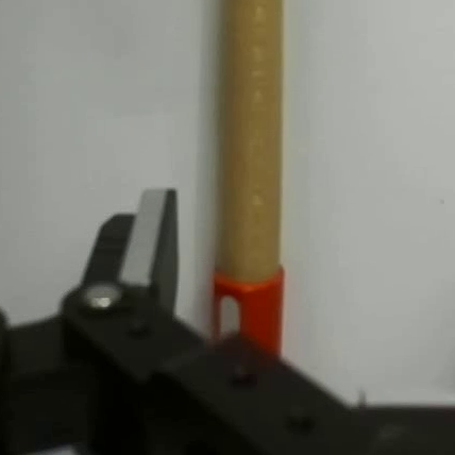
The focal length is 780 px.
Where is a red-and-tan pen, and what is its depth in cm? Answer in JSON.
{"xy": [247, 280], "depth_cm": 16.3}
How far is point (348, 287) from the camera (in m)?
0.18
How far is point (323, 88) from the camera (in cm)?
16.6
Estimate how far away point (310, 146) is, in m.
0.17
